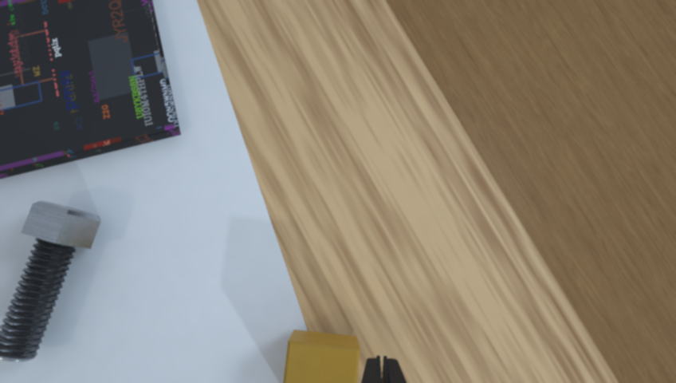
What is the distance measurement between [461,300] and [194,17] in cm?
23.1

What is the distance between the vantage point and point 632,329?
3.187ft

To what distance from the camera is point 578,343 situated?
23.4cm

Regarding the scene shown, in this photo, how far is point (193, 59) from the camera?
256 millimetres

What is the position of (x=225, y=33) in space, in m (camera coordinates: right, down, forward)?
(-0.068, -0.097, 0.260)

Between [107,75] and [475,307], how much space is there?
0.809ft

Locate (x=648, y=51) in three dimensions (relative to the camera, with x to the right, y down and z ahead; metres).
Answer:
(0.787, -0.355, 1.079)

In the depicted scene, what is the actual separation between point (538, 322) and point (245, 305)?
0.16 meters

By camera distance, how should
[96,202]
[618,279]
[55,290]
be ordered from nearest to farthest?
1. [55,290]
2. [96,202]
3. [618,279]

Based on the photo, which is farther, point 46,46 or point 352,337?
point 46,46

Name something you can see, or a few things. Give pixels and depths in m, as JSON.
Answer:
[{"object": "bolt", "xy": [43, 274], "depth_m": 0.214}, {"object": "cube", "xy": [321, 357], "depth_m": 0.198}]

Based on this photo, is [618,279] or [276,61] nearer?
[276,61]

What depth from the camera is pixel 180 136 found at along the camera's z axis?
0.816 ft

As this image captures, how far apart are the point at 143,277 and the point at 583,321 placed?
1.02 m

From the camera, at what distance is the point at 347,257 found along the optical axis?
0.787 feet

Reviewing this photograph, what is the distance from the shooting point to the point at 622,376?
3.133 feet

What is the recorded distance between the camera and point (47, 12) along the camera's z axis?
0.819ft

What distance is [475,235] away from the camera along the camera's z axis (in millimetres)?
243
